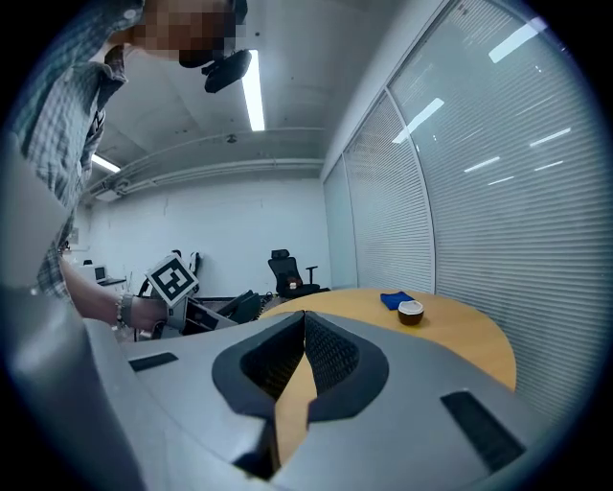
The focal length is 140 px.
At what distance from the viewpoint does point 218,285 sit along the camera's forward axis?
8.490 ft

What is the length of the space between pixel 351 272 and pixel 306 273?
1.123 m

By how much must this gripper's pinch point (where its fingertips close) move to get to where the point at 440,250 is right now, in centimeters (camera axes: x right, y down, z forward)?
(80.7, 0.3, 57.2)

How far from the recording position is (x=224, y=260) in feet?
8.584

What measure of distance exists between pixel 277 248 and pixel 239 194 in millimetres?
1357

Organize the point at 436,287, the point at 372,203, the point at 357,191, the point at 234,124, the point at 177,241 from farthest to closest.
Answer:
the point at 177,241 → the point at 234,124 → the point at 357,191 → the point at 372,203 → the point at 436,287

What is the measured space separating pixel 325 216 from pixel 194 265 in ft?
8.875

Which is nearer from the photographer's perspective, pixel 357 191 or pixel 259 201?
pixel 357 191

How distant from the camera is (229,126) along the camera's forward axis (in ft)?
6.991

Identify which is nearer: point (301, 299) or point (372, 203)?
point (301, 299)

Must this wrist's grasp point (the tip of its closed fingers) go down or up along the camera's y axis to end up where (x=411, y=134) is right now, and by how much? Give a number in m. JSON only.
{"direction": "up", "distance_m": 0.794}

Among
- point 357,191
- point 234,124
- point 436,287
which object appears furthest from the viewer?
point 234,124

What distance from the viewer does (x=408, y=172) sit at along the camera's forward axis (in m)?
0.841

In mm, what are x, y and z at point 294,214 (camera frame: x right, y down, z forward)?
(-236, -534, 2789)

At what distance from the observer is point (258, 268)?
8.852 feet

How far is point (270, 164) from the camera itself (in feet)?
7.609

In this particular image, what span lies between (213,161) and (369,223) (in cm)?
338.2

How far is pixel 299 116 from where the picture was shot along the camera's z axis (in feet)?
7.052

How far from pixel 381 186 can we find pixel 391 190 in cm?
13.2

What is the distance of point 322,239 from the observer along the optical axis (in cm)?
279.0

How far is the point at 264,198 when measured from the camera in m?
2.751

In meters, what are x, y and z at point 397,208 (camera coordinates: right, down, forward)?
(0.713, -0.257, 1.000)

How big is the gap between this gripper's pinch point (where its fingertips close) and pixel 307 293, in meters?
1.828

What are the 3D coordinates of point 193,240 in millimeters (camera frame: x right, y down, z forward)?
(-2323, -26, 2530)

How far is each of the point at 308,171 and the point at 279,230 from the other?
1418 mm

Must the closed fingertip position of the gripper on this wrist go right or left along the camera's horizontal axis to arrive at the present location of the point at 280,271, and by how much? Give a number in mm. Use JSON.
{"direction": "left", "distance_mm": 404}

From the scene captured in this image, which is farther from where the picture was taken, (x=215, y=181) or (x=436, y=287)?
(x=215, y=181)
